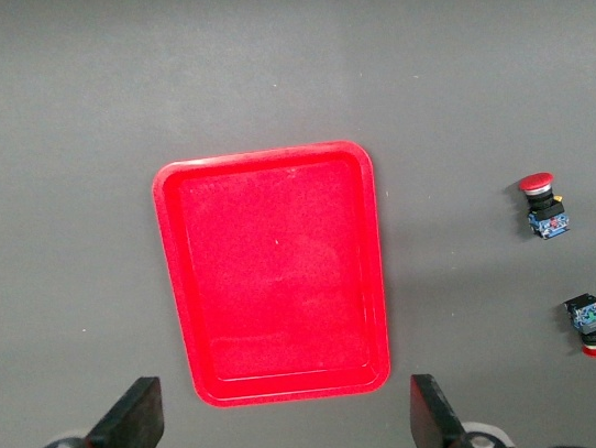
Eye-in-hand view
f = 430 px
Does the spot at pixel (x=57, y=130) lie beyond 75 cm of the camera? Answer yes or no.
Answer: No
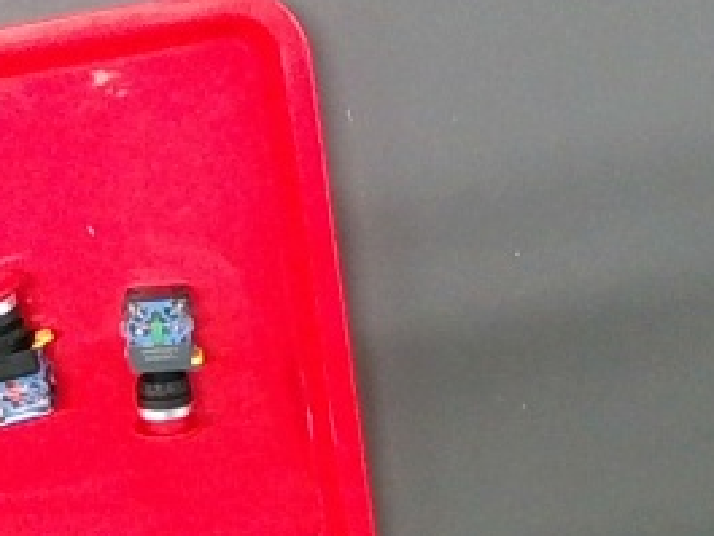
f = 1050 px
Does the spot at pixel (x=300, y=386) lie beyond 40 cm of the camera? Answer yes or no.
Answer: Yes
